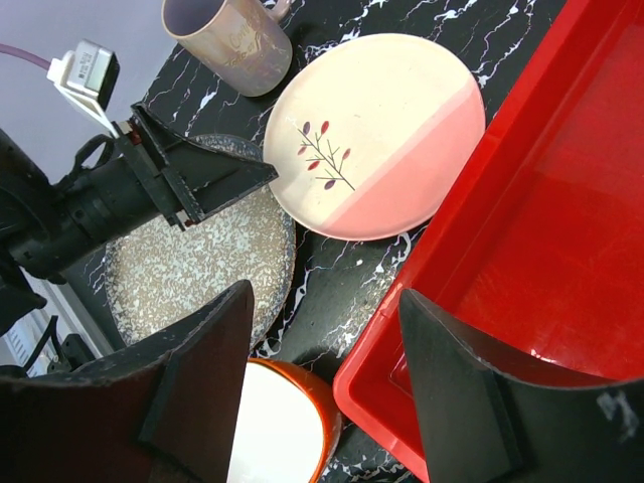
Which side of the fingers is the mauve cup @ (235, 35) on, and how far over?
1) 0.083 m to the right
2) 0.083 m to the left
2) 0.083 m to the left

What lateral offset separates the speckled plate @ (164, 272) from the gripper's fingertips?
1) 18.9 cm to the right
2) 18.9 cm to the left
2) 18.9 cm to the left

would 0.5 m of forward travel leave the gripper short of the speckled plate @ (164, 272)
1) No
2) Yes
1) No

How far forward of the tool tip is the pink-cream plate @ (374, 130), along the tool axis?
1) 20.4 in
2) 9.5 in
2) 9.5 in

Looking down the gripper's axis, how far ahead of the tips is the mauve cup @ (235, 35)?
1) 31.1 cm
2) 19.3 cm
1) 31.1 cm

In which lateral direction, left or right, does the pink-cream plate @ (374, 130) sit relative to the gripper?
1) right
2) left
1) right

